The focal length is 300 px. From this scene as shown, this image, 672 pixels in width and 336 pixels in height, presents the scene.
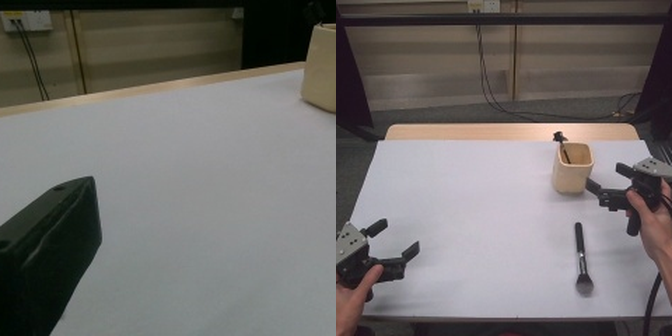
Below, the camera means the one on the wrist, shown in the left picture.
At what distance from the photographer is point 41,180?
0.295 meters

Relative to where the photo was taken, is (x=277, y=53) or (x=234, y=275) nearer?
(x=234, y=275)

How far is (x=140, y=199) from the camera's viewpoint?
10.46 inches

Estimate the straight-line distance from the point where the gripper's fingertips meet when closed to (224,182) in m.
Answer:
0.173

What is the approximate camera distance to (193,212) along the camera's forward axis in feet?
0.822

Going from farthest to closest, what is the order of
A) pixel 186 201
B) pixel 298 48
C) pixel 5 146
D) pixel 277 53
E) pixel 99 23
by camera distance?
pixel 99 23
pixel 277 53
pixel 298 48
pixel 5 146
pixel 186 201

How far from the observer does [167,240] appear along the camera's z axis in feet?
0.740

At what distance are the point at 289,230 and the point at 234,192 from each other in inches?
2.39

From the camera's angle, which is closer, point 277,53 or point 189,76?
point 277,53

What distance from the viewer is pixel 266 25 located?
4.144 ft

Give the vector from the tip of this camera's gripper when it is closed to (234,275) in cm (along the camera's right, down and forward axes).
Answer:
(1.9, 6.3, 8.6)

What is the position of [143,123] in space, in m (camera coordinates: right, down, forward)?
(-0.029, -0.055, 0.389)

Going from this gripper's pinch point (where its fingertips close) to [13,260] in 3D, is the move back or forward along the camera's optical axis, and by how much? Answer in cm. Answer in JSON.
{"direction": "back", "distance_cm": 4.9}

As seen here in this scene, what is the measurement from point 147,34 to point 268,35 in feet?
1.995

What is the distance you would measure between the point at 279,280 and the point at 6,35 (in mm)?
1428

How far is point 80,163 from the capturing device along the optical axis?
31.8 centimetres

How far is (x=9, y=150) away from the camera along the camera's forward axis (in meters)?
0.341

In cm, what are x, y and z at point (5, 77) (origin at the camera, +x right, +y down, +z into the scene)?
(-66.4, -37.2, 135.1)

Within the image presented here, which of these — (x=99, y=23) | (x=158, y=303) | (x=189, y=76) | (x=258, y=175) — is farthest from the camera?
(x=189, y=76)

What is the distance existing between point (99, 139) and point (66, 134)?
0.134ft

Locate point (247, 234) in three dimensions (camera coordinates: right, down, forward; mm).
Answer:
(61, 51, 227)

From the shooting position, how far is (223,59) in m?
1.798

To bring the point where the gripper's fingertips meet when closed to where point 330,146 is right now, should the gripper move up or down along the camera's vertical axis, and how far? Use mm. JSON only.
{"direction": "up", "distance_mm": 33}

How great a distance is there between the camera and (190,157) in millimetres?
321

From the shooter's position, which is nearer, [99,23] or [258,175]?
[258,175]

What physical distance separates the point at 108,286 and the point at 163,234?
0.054 m

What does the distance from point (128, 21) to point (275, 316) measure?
5.090 ft
